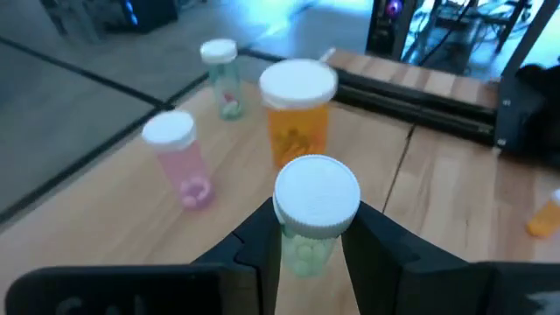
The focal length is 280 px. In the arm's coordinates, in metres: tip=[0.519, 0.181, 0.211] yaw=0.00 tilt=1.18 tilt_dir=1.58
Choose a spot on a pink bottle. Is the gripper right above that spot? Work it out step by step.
Pink bottle: at (182, 164)
Going straight down, the gripper lands at: (309, 209)
Error right in the picture ≈ -0.066 m
Error up in the picture ≈ 0.045 m
Picture right, in the arm's axes = (cos(yaw), sin(yaw)) = (cos(0.00), sin(0.00)) = (1.000, 0.000)
Picture up, in the arm's axes = (-sin(yaw), cos(yaw)) = (0.000, 1.000)
Move = error right × picture right + error up × picture up = -0.066 × (1.000, 0.000) + 0.045 × (0.000, 1.000) = (-0.066, 0.045) m
New position = tip + move = (0.519, 0.181) + (-0.066, 0.045) = (0.453, 0.226) m
Distance to move = √((-0.066)² + 0.045²) = 0.080 m
Lined up (within 0.02 m)? 0.080 ≥ 0.02, so no
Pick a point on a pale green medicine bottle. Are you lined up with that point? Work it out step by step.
Pale green medicine bottle: at (308, 249)
Going straight down, the gripper lands at: (309, 209)
Error right in the picture ≈ -0.001 m
Error up in the picture ≈ -0.017 m
Picture right, in the arm's axes = (cos(yaw), sin(yaw)) = (cos(0.00), sin(0.00)) = (1.000, 0.000)
Picture up, in the arm's axes = (-sin(yaw), cos(yaw)) = (0.000, 1.000)
Move = error right × picture right + error up × picture up = -0.001 × (1.000, 0.000) + (-0.017) × (0.000, 1.000) = (-0.001, -0.017) m
New position = tip + move = (0.519, 0.181) + (-0.001, -0.017) = (0.518, 0.164) m
Distance to move = √((-0.001)² + (-0.017)²) = 0.017 m
Lined up (within 0.02 m)? 0.017 < 0.02, so yes
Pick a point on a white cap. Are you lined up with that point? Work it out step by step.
White cap: at (317, 196)
Going straight down, the gripper lands at: (309, 209)
Error right in the picture ≈ 0.001 m
Error up in the picture ≈ -0.012 m, after correcting for the viewing angle (in raw pixels, the point is above the landing spot)
Picture right, in the arm's axes = (cos(yaw), sin(yaw)) = (cos(0.00), sin(0.00)) = (1.000, 0.000)
Picture up, in the arm's axes = (-sin(yaw), cos(yaw)) = (0.000, 1.000)
Move = error right × picture right + error up × picture up = 0.001 × (1.000, 0.000) + (-0.012) × (0.000, 1.000) = (0.001, -0.012) m
New position = tip + move = (0.519, 0.181) + (0.001, -0.012) = (0.520, 0.169) m
Distance to move = √(0.001² + (-0.012)²) = 0.012 m
Lined up (within 0.02 m)? 0.012 < 0.02, so yes
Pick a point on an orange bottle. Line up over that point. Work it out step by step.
Orange bottle: at (297, 114)
Going straight down, the gripper lands at: (309, 209)
Error right in the picture ≈ -0.002 m
Error up in the picture ≈ 0.073 m
Picture right, in the arm's axes = (cos(yaw), sin(yaw)) = (cos(0.00), sin(0.00)) = (1.000, 0.000)
Picture up, in the arm's axes = (-sin(yaw), cos(yaw)) = (0.000, 1.000)
Move = error right × picture right + error up × picture up = -0.002 × (1.000, 0.000) + 0.073 × (0.000, 1.000) = (-0.002, 0.073) m
New position = tip + move = (0.519, 0.181) + (-0.002, 0.073) = (0.517, 0.254) m
Distance to move = √((-0.002)² + 0.073²) = 0.073 m
Lined up before moving (within 0.02 m)? 0.073 ≥ 0.02, so no
